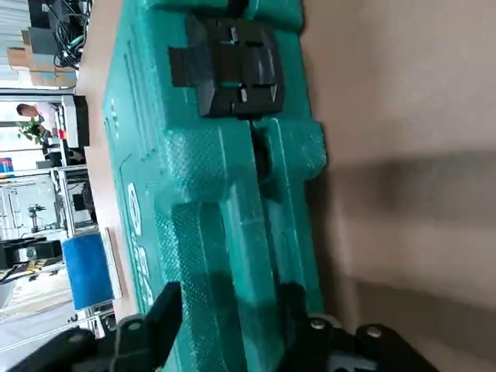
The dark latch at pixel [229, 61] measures 5.4 centimeters across.
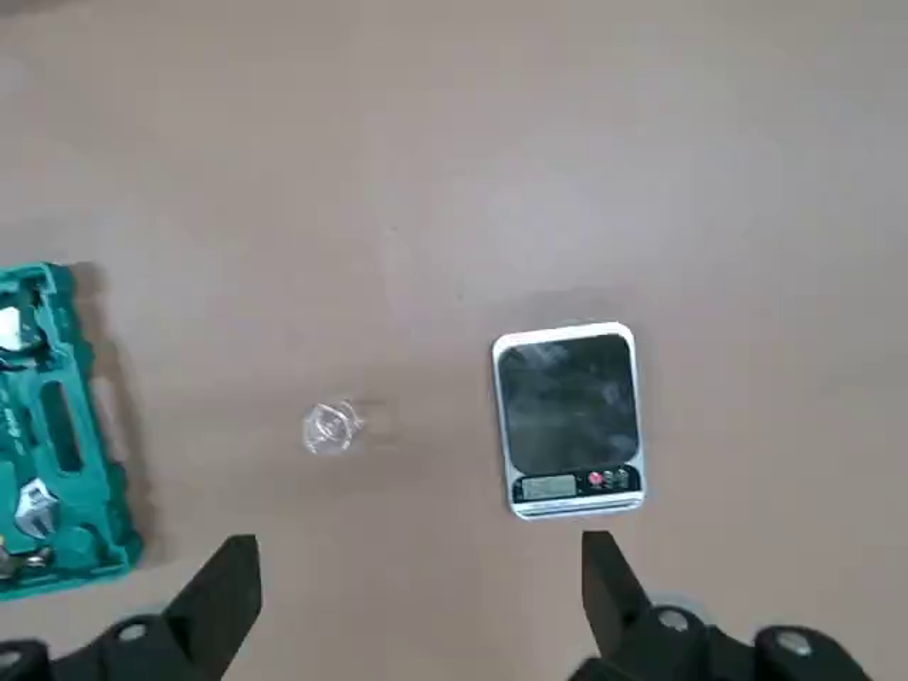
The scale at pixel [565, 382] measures 14.5 centimeters across.
